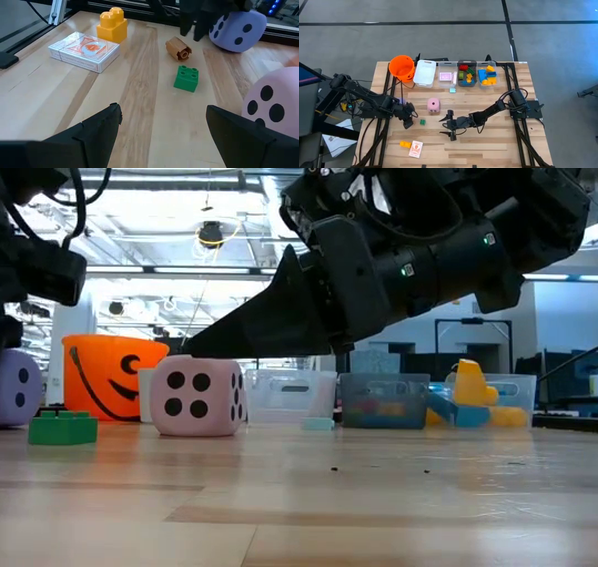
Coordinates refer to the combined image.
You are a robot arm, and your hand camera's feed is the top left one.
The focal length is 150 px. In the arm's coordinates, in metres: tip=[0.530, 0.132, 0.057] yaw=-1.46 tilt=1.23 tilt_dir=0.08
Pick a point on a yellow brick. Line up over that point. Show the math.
Yellow brick: at (113, 24)
Where the gripper would land: (152, 154)
Gap right in the image ≈ -0.074 m
Gap up in the image ≈ 0.199 m
Image right, in the arm's axes = (cos(yaw), sin(yaw)) = (cos(-1.46), sin(-1.46)) = (0.111, -0.994)
Image up, in the arm's axes = (-sin(yaw), cos(yaw)) = (0.994, 0.111)
Move = gap right × image right + gap up × image up = -0.074 × (0.111, -0.994) + 0.199 × (0.994, 0.111) = (0.190, 0.096) m
New position = tip + move = (0.530, 0.132) + (0.190, 0.096) = (0.720, 0.228) m
Distance to move = √(0.190² + 0.096²) = 0.213 m
Already lined up (within 0.02 m)? 0.213 ≥ 0.02, so no
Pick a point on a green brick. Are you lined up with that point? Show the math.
Green brick: at (186, 78)
Where the gripper would land: (152, 154)
Gap right in the image ≈ 0.047 m
Gap up in the image ≈ 0.102 m
Image right, in the arm's axes = (cos(yaw), sin(yaw)) = (cos(-1.46), sin(-1.46)) = (0.111, -0.994)
Image up, in the arm's axes = (-sin(yaw), cos(yaw)) = (0.994, 0.111)
Move = gap right × image right + gap up × image up = 0.047 × (0.111, -0.994) + 0.102 × (0.994, 0.111) = (0.107, -0.035) m
New position = tip + move = (0.530, 0.132) + (0.107, -0.035) = (0.637, 0.097) m
Distance to move = √(0.107² + (-0.035)²) = 0.113 m
Lined up (within 0.02 m)? 0.113 ≥ 0.02, so no
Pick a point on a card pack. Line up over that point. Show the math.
Card pack: at (84, 51)
Where the gripper would land: (152, 154)
Gap right in the image ≈ -0.110 m
Gap up in the image ≈ 0.142 m
Image right, in the arm's axes = (cos(yaw), sin(yaw)) = (cos(-1.46), sin(-1.46)) = (0.111, -0.994)
Image up, in the arm's axes = (-sin(yaw), cos(yaw)) = (0.994, 0.111)
Move = gap right × image right + gap up × image up = -0.110 × (0.111, -0.994) + 0.142 × (0.994, 0.111) = (0.129, 0.125) m
New position = tip + move = (0.530, 0.132) + (0.129, 0.125) = (0.659, 0.257) m
Distance to move = √(0.129² + 0.125²) = 0.180 m
Already lined up (within 0.02 m)? 0.180 ≥ 0.02, so no
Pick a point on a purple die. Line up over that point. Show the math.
Purple die: at (237, 29)
Where the gripper would land: (152, 154)
Gap right in the image ≈ 0.162 m
Gap up in the image ≈ 0.224 m
Image right, in the arm's axes = (cos(yaw), sin(yaw)) = (cos(-1.46), sin(-1.46)) = (0.111, -0.994)
Image up, in the arm's axes = (-sin(yaw), cos(yaw)) = (0.994, 0.111)
Move = gap right × image right + gap up × image up = 0.162 × (0.111, -0.994) + 0.224 × (0.994, 0.111) = (0.241, -0.136) m
New position = tip + move = (0.530, 0.132) + (0.241, -0.136) = (0.771, -0.004) m
Distance to move = √(0.241² + (-0.136)²) = 0.277 m
Already lined up (within 0.02 m)? 0.277 ≥ 0.02, so no
